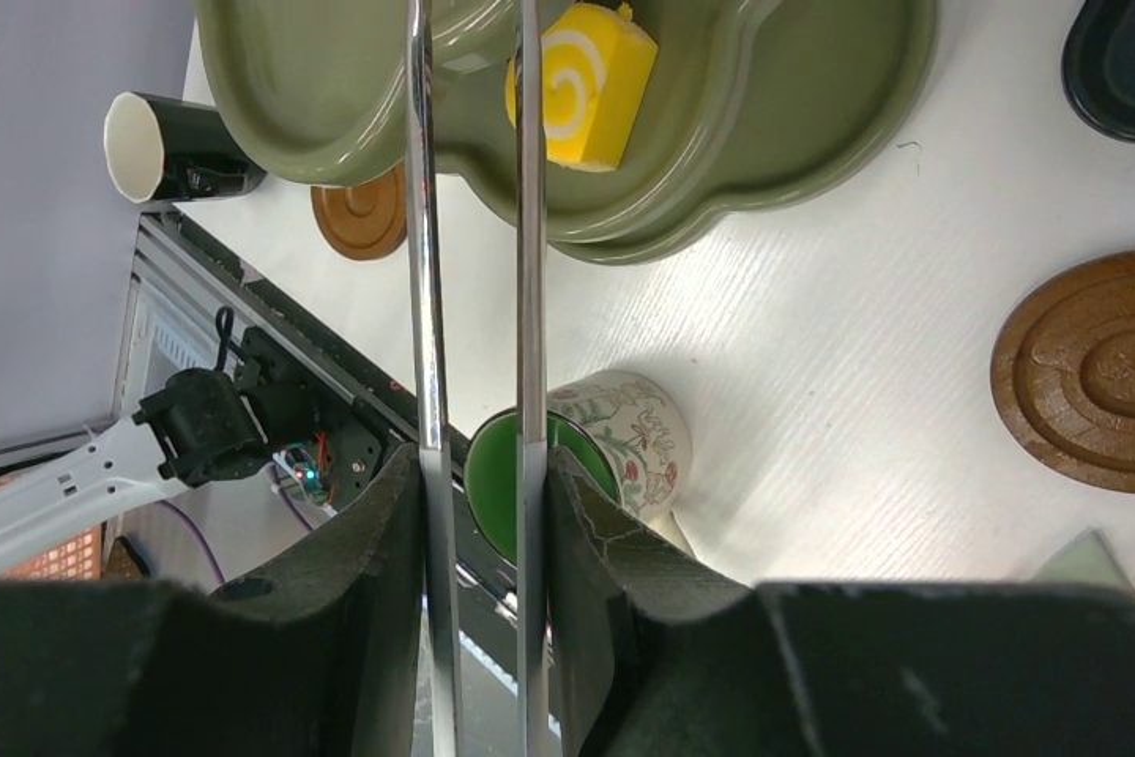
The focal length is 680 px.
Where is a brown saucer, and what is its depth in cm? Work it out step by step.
Location: (1079, 350)
Edge pixels: (1078, 267), (1078, 478)
Span in pixels = 478 − 267 = 211 px
Real span ≈ 9.9 cm
Depth = focal length × real span ÷ span in pixels = 680 × 9.9 ÷ 211 = 31.9 cm
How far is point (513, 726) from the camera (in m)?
0.562
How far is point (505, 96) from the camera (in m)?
0.310
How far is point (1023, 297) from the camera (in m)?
0.324
